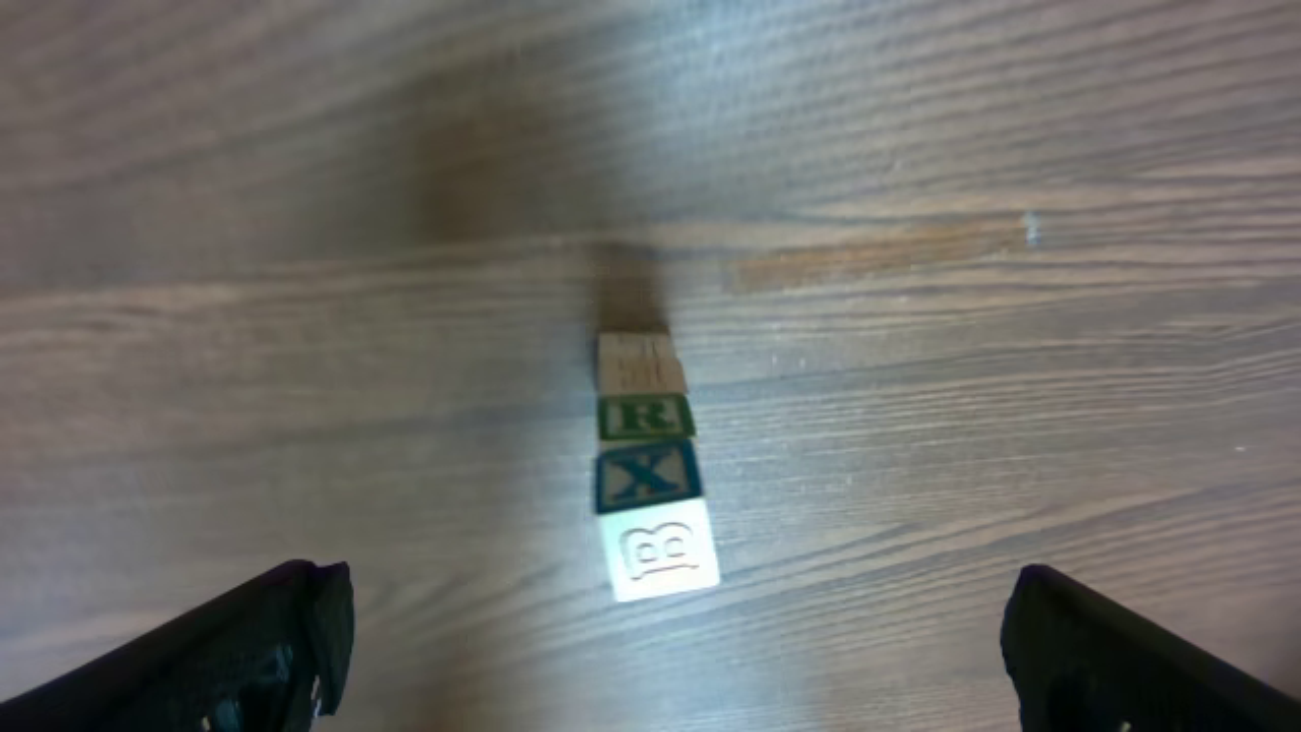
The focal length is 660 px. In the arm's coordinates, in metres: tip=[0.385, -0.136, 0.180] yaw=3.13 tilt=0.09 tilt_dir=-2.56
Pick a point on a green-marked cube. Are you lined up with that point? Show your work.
Green-marked cube: at (647, 415)
Going straight down, the gripper lands at: (616, 269)
Offset right in the image ≈ 0.008 m
Offset up in the image ≈ -0.028 m
Image right, in the arm's axes = (cos(yaw), sin(yaw)) = (cos(3.13), sin(3.13)) = (-1.000, 0.012)
Image up, in the arm's axes = (-sin(yaw), cos(yaw)) = (-0.012, -1.000)
Move = offset right · image right + offset up · image up = 0.008 · (-1.000, 0.012) + (-0.028) · (-0.012, -1.000) = (-0.008, 0.028) m
Goal = tip + move = (0.385, -0.136) + (-0.008, 0.028) = (0.377, -0.108) m
Length of the move = √((-0.008)² + 0.028²) = 0.029 m
Lined up (within 0.02 m)? 0.029 ≥ 0.02, so no
